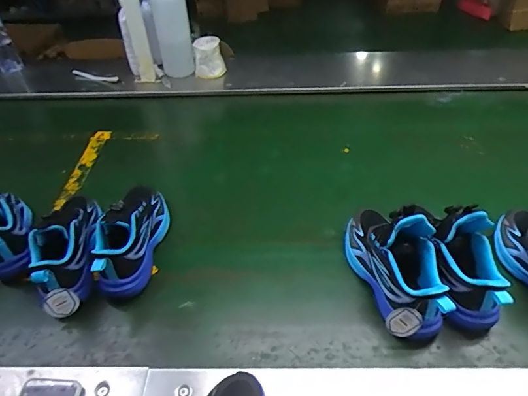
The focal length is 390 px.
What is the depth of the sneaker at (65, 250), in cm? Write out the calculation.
Edges: (74, 196), (57, 318)
True size parallel to the image plane ≈ 21.1 cm
Size in the image = √((74 - 57)² + (318 - 196)²) = 123 px
Depth = focal length · true size / size in the image = 390 · 21.1 / 123 = 66.9 cm
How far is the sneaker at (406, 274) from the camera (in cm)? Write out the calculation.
Edges: (378, 212), (411, 339)
True size parallel to the image plane ≈ 20.2 cm
Size in the image = √((411 - 378)² + (339 - 212)²) = 131 px
Depth = focal length · true size / size in the image = 390 · 20.2 / 131 = 60.1 cm
